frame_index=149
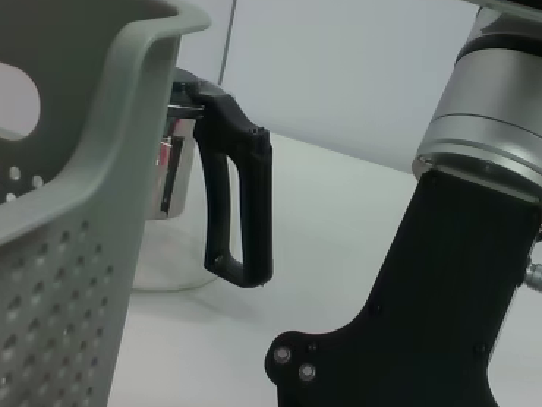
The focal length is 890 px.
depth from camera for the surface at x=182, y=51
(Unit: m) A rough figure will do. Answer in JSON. {"value_m": 0.91}
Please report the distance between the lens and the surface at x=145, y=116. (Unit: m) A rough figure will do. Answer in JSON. {"value_m": 0.25}
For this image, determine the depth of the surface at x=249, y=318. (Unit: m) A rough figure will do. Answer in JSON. {"value_m": 0.52}
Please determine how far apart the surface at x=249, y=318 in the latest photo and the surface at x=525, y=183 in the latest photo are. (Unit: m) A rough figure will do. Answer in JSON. {"value_m": 0.27}
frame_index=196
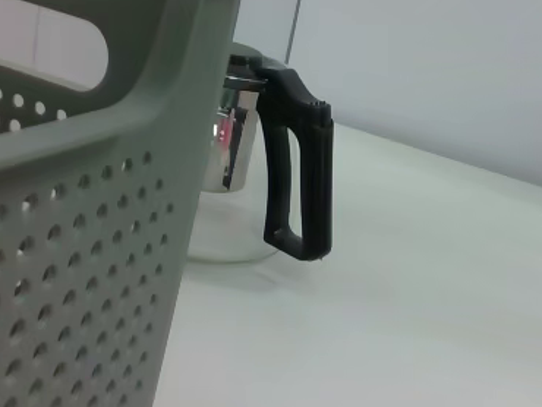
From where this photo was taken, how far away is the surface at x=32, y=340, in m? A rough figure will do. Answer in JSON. {"value_m": 0.22}
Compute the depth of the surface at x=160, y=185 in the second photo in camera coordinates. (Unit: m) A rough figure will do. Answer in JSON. {"value_m": 0.26}
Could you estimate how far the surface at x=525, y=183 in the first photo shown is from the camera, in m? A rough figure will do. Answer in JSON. {"value_m": 0.27}
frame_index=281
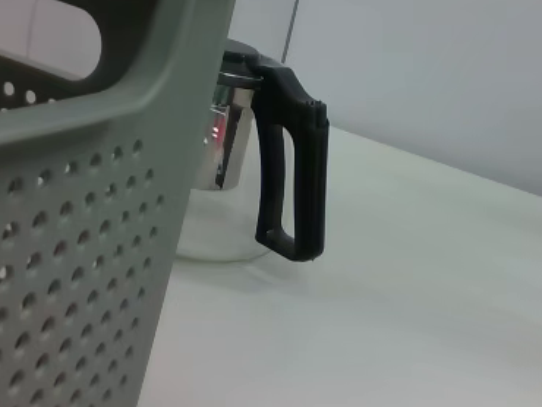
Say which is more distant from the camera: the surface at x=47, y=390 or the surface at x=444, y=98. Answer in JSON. {"value": "surface at x=444, y=98"}
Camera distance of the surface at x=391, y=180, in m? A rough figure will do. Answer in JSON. {"value_m": 0.76}
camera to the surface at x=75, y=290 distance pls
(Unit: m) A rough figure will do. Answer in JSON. {"value_m": 0.23}
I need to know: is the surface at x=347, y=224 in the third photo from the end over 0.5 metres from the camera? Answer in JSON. {"value": true}
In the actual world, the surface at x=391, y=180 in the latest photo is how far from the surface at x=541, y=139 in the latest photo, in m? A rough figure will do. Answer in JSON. {"value_m": 0.18}
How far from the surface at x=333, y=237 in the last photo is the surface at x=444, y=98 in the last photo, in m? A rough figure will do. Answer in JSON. {"value_m": 0.32}
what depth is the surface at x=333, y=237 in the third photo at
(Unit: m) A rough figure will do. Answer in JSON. {"value_m": 0.60}
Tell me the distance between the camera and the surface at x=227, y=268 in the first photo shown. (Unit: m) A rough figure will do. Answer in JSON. {"value_m": 0.51}
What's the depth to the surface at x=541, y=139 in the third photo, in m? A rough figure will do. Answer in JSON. {"value_m": 0.84}
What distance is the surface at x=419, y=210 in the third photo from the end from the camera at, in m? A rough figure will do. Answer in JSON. {"value_m": 0.28}
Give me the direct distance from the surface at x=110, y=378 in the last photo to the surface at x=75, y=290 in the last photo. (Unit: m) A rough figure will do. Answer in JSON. {"value_m": 0.05}
